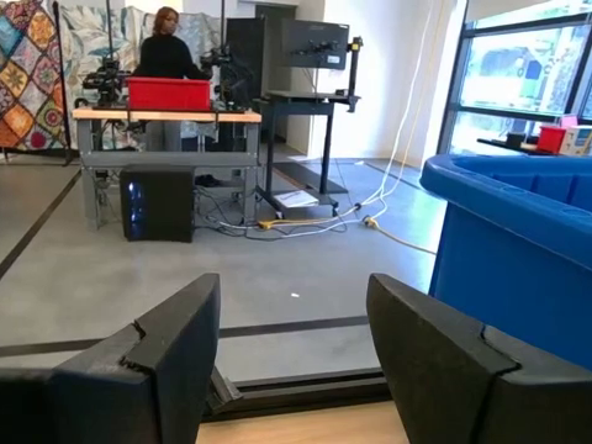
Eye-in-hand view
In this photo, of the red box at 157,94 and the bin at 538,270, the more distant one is the red box.
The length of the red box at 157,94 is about 0.52 m.
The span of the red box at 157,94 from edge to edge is 0.20 m.
